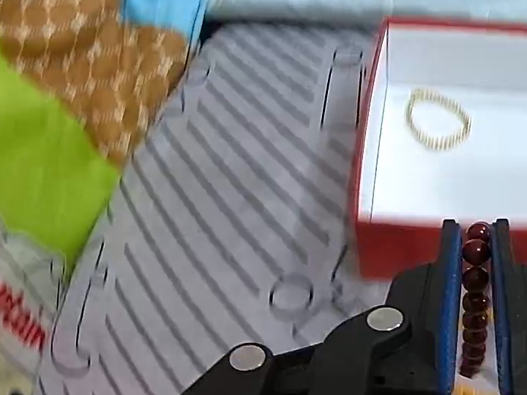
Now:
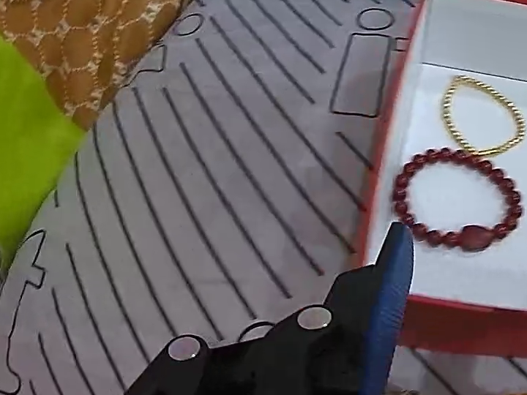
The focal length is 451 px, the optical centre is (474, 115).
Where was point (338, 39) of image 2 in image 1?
[320, 74]
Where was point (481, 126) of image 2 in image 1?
[437, 127]
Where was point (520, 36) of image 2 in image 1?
[460, 55]
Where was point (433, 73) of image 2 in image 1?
[397, 91]
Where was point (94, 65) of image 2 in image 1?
[119, 115]
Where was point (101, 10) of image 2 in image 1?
[119, 69]
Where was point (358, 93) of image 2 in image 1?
[342, 112]
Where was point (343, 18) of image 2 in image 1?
[322, 57]
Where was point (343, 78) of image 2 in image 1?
[328, 102]
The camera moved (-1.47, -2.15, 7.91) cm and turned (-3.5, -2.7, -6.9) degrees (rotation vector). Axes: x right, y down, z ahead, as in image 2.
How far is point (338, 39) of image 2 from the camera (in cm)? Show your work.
Same point in image 1: (320, 74)
Lens distortion: too large to triangulate
Depth ≈ 29.3 cm
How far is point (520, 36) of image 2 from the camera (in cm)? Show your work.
Same point in image 1: (460, 55)
Lens distortion: small
Without the rotation = (460, 55) rotated by (3.5, 2.7, 6.9) degrees = (490, 27)
Disparity in x = 490 - 520 = -30 px
Pixels from centre = 490 - 474 = 16 px
Depth = (focal length * move right - pixels from centre * move ahead) / disparity = (451 * (-1.47) - 16 * 7.91) / (-30) = (-662.97 - 126.56) / (-30) = -789.53 / (-30) = 26.3 cm
